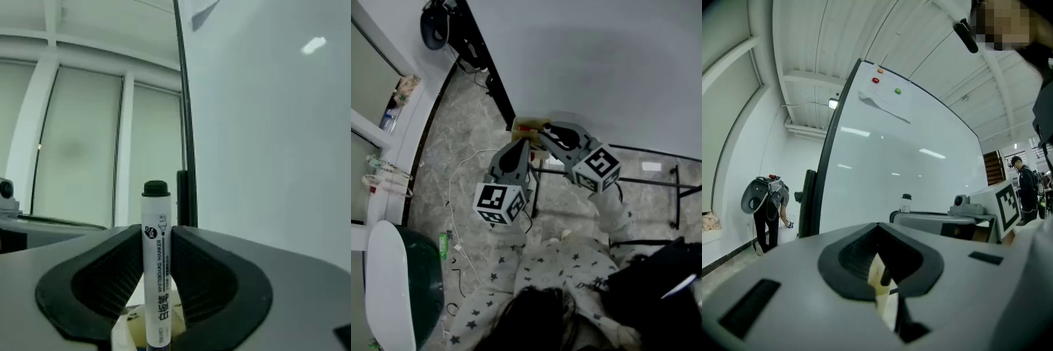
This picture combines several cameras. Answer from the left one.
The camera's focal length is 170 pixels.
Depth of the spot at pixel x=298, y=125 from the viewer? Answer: 11.6 cm.
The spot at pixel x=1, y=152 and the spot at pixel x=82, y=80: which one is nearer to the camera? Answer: The spot at pixel x=1, y=152.
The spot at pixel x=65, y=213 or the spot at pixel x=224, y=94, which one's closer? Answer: The spot at pixel x=224, y=94.
